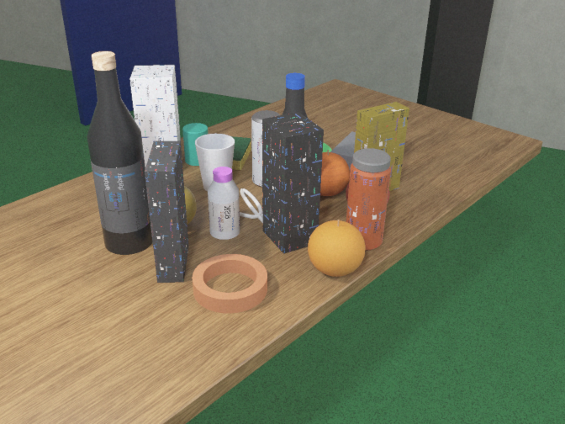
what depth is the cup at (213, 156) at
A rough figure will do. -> 1067 millimeters.
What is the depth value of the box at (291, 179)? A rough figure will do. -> 892 millimeters.
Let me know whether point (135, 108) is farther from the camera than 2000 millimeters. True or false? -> False.
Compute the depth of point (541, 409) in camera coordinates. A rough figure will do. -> 1732 millimeters.
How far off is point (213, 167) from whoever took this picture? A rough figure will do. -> 1082 millimeters.
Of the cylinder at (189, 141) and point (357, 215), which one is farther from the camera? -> The cylinder at (189, 141).
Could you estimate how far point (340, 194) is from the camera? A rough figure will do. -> 1117 millimeters.
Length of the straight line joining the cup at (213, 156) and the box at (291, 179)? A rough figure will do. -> 225 millimeters.
